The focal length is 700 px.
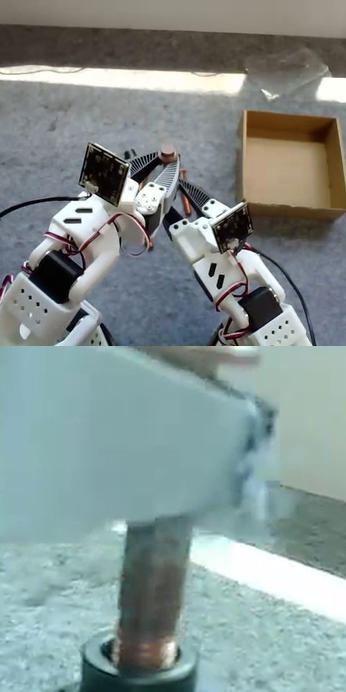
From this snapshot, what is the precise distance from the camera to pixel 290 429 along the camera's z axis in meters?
0.521

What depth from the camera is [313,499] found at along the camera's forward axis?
511 mm

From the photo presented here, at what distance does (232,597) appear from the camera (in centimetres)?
39.5

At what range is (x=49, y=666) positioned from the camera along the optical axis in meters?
0.334

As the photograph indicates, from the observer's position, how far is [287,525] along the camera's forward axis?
0.476 m

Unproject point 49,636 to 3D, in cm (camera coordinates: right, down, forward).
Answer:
(-6.3, 6.0, 35.5)

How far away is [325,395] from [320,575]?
0.143 metres

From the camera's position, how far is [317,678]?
33.3cm

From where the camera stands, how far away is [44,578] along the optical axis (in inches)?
16.01

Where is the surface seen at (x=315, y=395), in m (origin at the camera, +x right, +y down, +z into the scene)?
(0.099, -0.086, 0.500)

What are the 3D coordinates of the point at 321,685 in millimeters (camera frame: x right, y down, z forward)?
(70, 79, 329)

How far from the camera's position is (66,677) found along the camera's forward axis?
0.328 meters

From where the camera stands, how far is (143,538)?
0.359 ft
